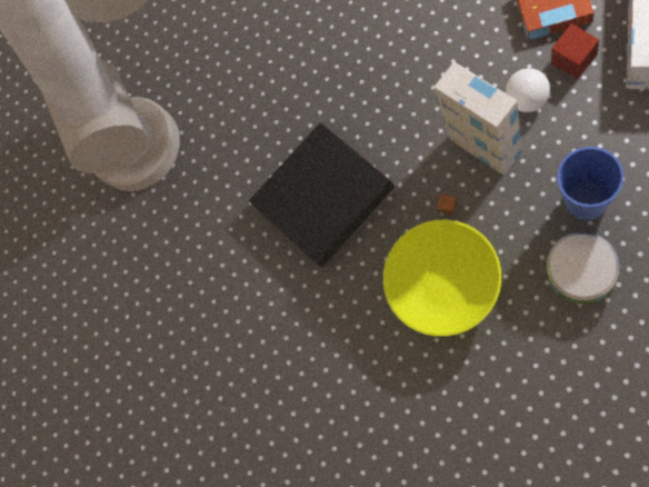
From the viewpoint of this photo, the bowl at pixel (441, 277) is 101.2 centimeters away.
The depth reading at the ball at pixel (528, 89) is 98.9 centimeters.
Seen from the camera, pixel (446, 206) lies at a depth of 101.6 centimeters.
